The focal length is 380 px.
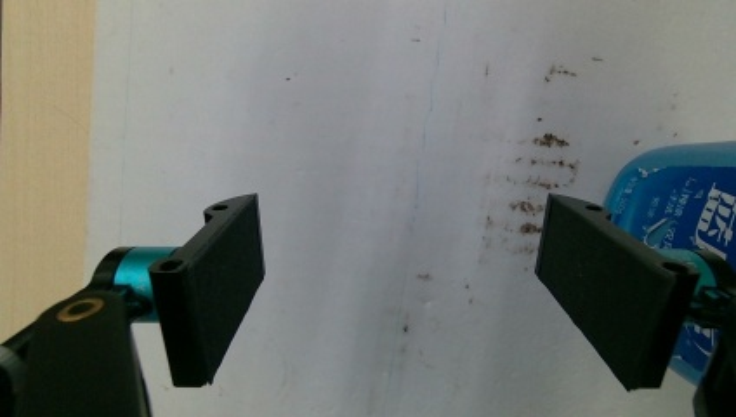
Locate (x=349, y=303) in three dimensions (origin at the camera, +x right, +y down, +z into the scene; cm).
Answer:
(-1.1, 5.4, 21.4)

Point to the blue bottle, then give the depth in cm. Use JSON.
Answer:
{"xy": [684, 209], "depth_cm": 13.0}

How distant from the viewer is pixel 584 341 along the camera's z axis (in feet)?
0.64

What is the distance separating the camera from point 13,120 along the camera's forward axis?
0.27 meters

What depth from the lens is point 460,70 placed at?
0.19m

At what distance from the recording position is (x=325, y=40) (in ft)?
0.66

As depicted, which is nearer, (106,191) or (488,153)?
(488,153)

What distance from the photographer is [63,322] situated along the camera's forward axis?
6.2cm

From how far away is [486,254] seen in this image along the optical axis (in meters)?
0.20

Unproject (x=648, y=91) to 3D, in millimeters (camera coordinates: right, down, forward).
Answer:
(134, -56, 179)

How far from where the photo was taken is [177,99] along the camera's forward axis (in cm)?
21.8

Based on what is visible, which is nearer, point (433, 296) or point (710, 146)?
point (710, 146)

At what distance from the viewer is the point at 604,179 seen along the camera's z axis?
186 mm

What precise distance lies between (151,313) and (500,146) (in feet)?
0.56

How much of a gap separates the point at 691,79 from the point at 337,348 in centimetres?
22.5

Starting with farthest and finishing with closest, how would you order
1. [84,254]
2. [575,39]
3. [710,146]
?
[84,254], [575,39], [710,146]

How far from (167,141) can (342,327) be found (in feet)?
0.49

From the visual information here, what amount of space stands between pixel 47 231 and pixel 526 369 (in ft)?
1.08
